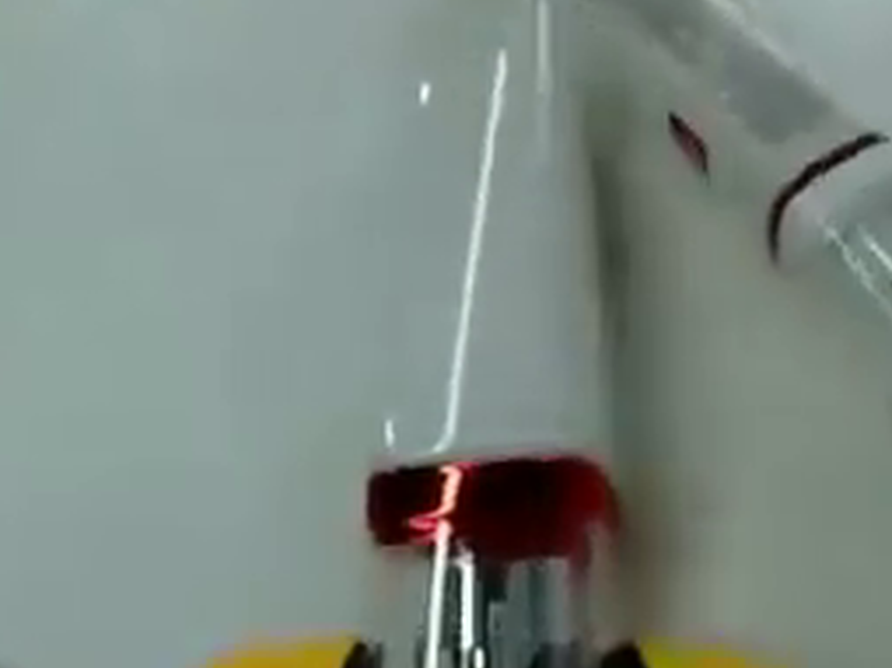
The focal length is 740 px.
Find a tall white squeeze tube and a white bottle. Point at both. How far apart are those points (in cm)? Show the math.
Tall white squeeze tube: pixel (491, 508), depth ≈ 10.7 cm
White bottle: pixel (827, 187), depth ≈ 12.5 cm
Offset in the image plane ≈ 8.0 cm
Depth offset = 12.5 − 10.7 = 1.8 cm
Total distance = √(offset in the image plane² + depth offset²) = √(8.0² + 1.8²) = 8.2 cm
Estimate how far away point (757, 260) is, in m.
0.15
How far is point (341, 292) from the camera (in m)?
0.19
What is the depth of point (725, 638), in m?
0.12
